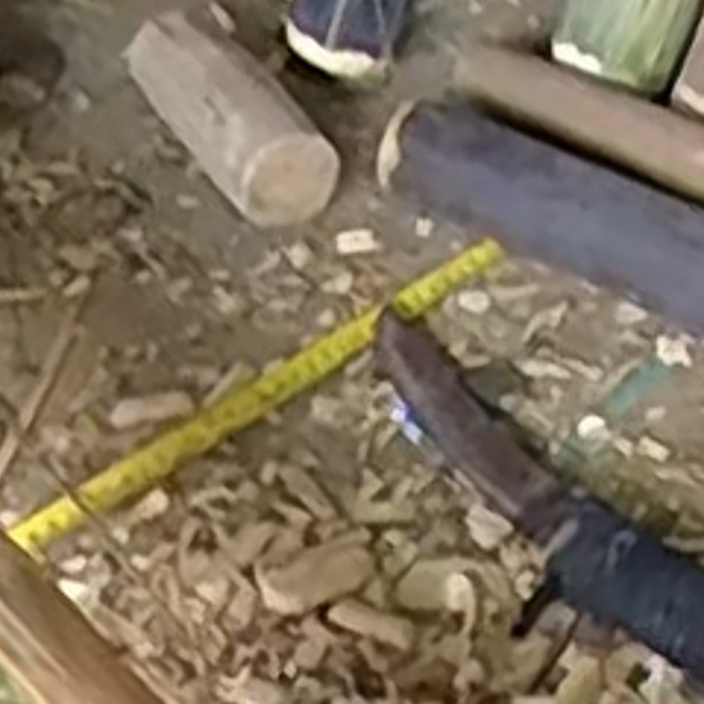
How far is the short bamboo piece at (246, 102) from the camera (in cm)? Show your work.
Edge pixels: (151, 17), (317, 215)
True size: about 14.3 cm
Size in the image = sqrt((317 - 151)^2 + (215 - 17)^2) = 258 px
Focal length: about 1780 px
Depth = focal length * true size / size in the image = 1780 * 14.3 / 258 = 98.7 cm
